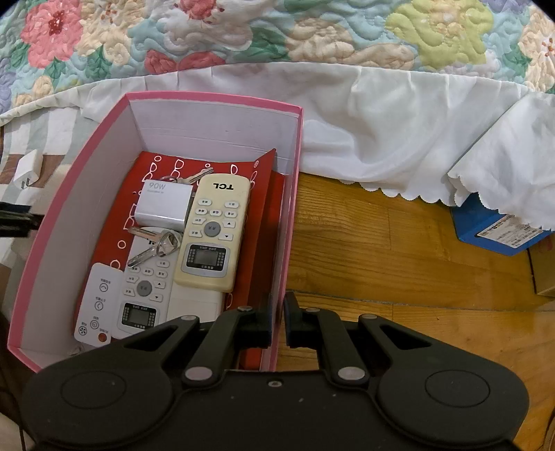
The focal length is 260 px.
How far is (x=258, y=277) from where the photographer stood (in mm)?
238

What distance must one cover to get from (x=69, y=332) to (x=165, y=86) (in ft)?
1.022

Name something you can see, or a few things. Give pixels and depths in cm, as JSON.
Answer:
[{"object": "floral quilt", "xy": [277, 31], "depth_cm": 18.6}, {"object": "small white remote", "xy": [95, 305], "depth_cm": 21.3}, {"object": "white skirt", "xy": [398, 117], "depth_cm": 24.6}, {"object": "blue box", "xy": [496, 228], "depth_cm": 29.4}, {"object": "TCL remote", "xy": [211, 232], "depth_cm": 24.4}, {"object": "wooden floor", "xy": [381, 250], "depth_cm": 31.9}]

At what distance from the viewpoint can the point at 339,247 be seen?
0.314m

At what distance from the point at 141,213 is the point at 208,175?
0.085m

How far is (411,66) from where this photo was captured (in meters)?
0.196

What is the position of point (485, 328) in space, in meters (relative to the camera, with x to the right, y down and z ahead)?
(0.333, 0.138, 0.288)

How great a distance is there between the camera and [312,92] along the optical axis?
0.263 metres

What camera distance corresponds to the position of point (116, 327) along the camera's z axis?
21.1 centimetres

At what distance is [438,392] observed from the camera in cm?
4.4

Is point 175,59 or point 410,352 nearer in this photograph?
point 410,352

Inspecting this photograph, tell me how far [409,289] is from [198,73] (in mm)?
377

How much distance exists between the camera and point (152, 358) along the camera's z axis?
0.060 metres

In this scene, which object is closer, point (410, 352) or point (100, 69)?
point (410, 352)

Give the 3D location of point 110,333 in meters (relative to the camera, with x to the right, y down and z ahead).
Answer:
(-0.162, 0.092, 0.206)

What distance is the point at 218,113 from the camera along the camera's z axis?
26.1cm

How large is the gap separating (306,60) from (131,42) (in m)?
0.215

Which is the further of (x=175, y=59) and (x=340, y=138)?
(x=340, y=138)
